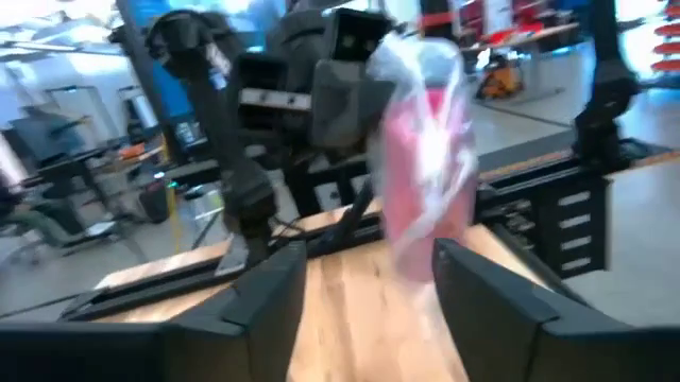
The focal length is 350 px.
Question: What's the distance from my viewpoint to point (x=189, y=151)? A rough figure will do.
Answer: Roughly 1013 millimetres from the viewpoint.

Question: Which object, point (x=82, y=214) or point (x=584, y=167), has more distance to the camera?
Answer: Probably point (x=82, y=214).

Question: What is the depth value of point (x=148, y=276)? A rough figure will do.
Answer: It's about 674 millimetres away.

